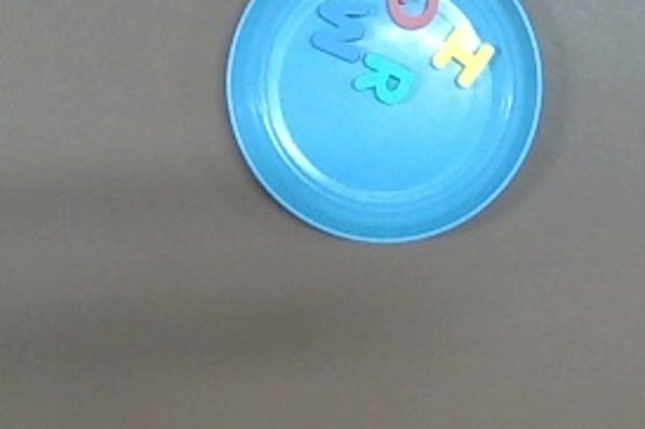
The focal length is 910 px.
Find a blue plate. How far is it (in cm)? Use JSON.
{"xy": [382, 60], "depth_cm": 58.7}
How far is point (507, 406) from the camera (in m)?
0.62
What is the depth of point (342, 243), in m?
0.61
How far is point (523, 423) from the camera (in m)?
0.62
